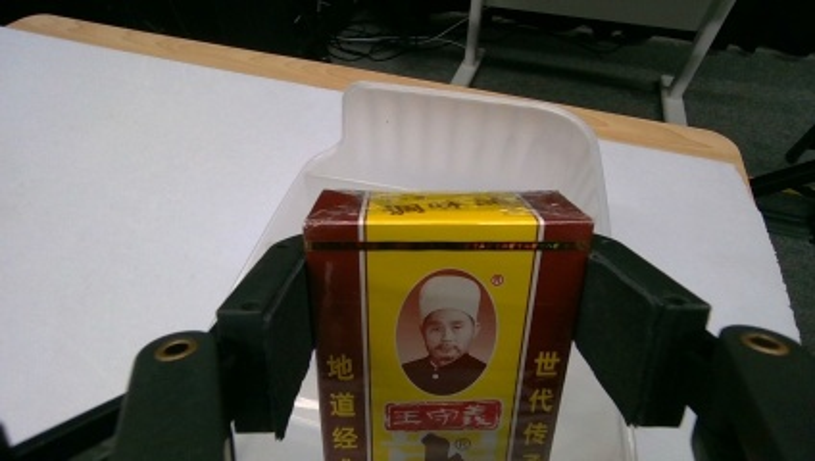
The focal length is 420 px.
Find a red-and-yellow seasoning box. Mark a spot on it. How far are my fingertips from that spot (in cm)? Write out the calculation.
Where the fingertips would meet: at (439, 254), depth: about 11.2 cm
Red-and-yellow seasoning box: at (444, 269), depth: about 8.4 cm
Ahead = object depth - fingertip depth = 8.4 - 11.2 = -2.8 cm
Right of the fingertips: about -0.1 cm
Down from the fingertips: about 0.1 cm
Distance = sqrt(ahead^2 + right^2 + down^2) = sqrt((-2.8)^2 + (-0.1)^2 + 0.1^2) = 2.8 cm
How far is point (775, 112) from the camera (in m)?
1.540
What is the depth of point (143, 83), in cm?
37.6
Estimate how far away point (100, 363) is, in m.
0.213
